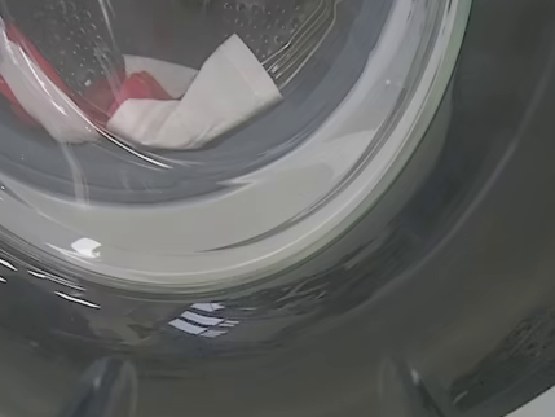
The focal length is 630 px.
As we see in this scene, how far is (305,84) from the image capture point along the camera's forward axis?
1.427ft

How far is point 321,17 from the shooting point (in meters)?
0.42

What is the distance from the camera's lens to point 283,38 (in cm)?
44.9

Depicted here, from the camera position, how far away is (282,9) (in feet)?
1.45

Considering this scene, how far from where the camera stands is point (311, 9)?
428 millimetres

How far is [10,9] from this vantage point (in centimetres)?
43.1
